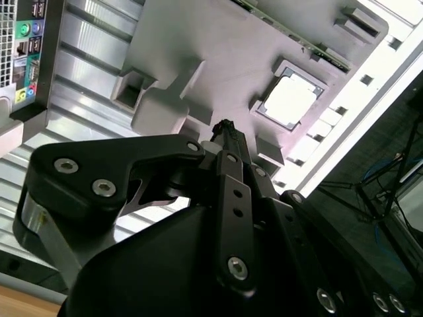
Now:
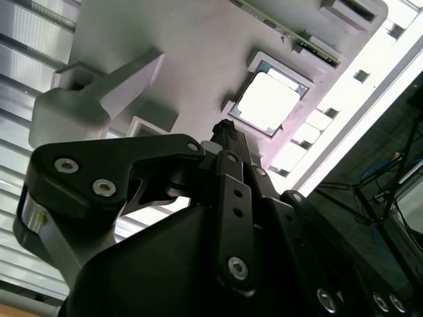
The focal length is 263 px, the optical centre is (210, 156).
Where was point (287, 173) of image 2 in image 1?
[302, 163]
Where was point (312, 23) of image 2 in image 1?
[327, 37]
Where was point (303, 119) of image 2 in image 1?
[317, 116]
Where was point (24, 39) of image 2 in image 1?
[86, 48]
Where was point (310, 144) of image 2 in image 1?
[323, 138]
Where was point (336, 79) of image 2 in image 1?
[345, 82]
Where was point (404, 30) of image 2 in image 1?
[401, 42]
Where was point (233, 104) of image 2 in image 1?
[260, 102]
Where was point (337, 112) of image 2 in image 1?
[346, 110]
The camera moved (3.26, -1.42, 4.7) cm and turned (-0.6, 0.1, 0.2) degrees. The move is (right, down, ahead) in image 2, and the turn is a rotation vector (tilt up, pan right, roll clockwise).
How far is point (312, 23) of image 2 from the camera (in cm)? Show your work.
Same point in image 1: (327, 37)
Lens distortion: small
Corrected for the turn = (327, 37) rotated by (0.6, -0.1, -0.2) degrees = (327, 33)
Disparity in x = 327 − 312 = 15 px
Pixels from centre = 327 − 210 = 117 px
Depth = (focal length × move right − pixels from centre × move ahead) / disparity = (263 × 3.26 − 117 × 4.7) / 15 = (857.38 − 549.9) / 15 = 307.48 / 15 = 20.5 cm
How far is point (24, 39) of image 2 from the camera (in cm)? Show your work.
Same point in image 1: (86, 48)
Lens distortion: small
Corrected for the turn = (86, 48) rotated by (0.6, -0.1, -0.2) degrees = (85, 45)
Disparity in x = 85 − 24 = 61 px
Pixels from centre = 85 − 210 = -125 px
Depth = (focal length × move right − pixels from centre × move ahead) / disparity = (263 × 3.26 − (-125) × 4.7) / 61 = (857.38 − (-587.5)) / 61 = 1444.88 / 61 = 23.7 cm
